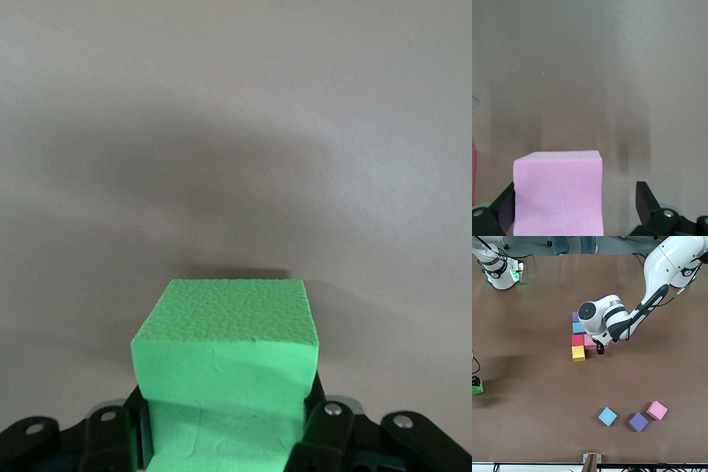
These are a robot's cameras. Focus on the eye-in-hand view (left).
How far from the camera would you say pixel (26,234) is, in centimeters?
Around 19.1cm.

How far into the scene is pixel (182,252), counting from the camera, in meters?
Somewhere near 0.186m.

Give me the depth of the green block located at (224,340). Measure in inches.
Its depth is about 4.5in.

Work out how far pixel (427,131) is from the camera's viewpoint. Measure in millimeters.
That's 164mm.

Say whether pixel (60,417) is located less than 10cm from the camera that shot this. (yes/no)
no

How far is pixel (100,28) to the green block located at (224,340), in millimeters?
About 145mm.

